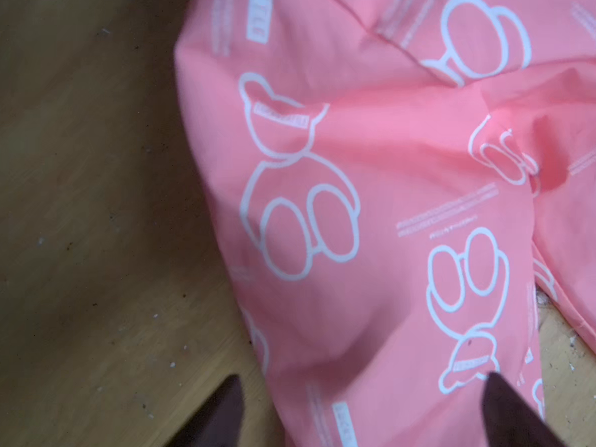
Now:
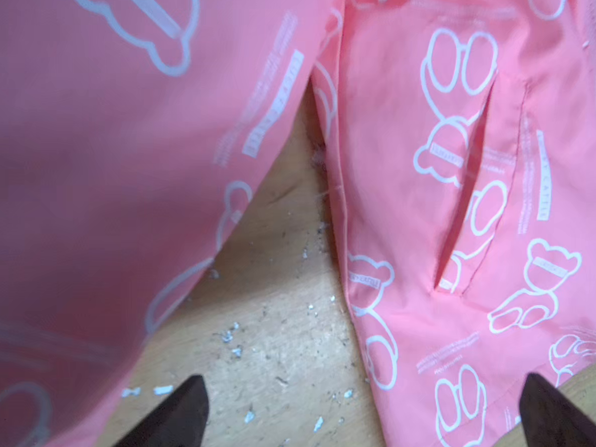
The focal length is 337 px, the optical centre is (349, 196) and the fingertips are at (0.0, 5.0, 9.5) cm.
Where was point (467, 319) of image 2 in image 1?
out of view
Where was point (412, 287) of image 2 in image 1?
out of view
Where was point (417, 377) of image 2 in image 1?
out of view
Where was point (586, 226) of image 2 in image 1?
out of view
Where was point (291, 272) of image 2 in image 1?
[569, 384]
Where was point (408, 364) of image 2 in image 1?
out of view
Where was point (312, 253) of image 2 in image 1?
[576, 363]
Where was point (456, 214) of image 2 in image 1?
out of view
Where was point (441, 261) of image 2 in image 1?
out of view
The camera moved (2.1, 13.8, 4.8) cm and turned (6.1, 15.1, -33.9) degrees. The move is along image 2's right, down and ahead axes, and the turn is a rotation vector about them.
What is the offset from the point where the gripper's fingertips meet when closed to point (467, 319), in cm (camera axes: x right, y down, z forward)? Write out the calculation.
Match in image 1: out of view, so can't triangulate
Estimated depth ≈ 17.7 cm
Right of the camera ≈ 6.2 cm
Down from the camera ≈ 6.1 cm
Offset = (right, down, depth) - fingertips = (6.2, 6.1, 17.7) - (0.0, 5.0, 9.5) = (6.2, 1.1, 8.2) cm
If I closed now, would that point be between the fingertips? no
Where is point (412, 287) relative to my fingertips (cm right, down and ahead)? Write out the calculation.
Match in image 1: out of view, so can't triangulate
Estimated depth ≈ 16.0 cm
Right of the camera ≈ 3.0 cm
Down from the camera ≈ 4.1 cm
Offset = (right, down, depth) - fingertips = (3.0, 4.1, 16.0) - (0.0, 5.0, 9.5) = (3.0, -0.9, 6.5) cm
If I closed now, would that point be between the fingertips? no
